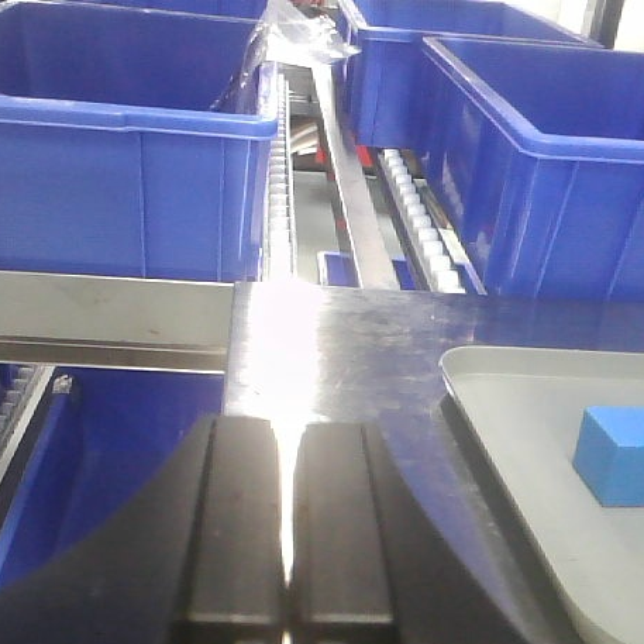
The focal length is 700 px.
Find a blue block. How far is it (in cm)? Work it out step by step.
Position in the image: (632, 454)
Edges: (631, 406), (631, 506)
Span in pixels = 506 - 406 = 100 px
Physical span ≈ 4.9 cm
Depth = focal length × physical span / span in pixels = 700 × 4.9 / 100 = 34.3 cm
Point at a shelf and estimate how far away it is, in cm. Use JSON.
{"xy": [33, 313], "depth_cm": 63.1}
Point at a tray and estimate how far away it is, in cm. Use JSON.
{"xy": [498, 423], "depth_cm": 40.8}
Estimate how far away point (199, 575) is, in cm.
7.9
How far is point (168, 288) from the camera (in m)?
0.614
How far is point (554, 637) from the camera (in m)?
0.280
